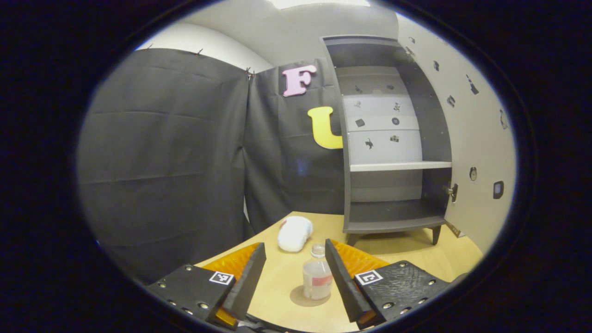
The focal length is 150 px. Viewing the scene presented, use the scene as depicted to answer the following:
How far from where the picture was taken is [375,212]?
0.50 m

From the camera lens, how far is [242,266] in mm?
88

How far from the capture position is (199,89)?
74.3cm

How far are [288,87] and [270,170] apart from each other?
77.0 cm

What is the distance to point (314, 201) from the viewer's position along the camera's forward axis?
947 mm

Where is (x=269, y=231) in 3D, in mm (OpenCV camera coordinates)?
(-130, 373, 700)

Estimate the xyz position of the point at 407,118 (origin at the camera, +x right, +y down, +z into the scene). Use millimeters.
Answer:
(566, -285, 544)

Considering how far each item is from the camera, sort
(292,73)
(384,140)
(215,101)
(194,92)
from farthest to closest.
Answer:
(292,73)
(215,101)
(194,92)
(384,140)

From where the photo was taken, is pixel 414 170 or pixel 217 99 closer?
pixel 414 170

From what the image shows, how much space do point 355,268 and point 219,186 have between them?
96.1cm

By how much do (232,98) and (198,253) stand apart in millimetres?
1347

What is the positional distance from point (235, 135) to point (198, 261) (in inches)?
42.43

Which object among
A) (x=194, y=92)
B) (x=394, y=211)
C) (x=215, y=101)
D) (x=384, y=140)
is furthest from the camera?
(x=215, y=101)

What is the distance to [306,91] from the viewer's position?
3.198 feet

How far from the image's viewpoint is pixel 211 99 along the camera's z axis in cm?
85.1

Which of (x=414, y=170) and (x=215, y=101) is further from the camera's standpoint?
(x=215, y=101)

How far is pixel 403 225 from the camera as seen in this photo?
34.3 centimetres

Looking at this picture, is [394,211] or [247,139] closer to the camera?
[394,211]

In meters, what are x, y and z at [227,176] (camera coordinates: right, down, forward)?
(-0.456, 0.069, 0.933)

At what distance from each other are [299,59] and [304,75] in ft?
6.10

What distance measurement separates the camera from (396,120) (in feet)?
1.88

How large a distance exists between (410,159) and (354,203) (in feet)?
1.22

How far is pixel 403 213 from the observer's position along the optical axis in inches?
16.76
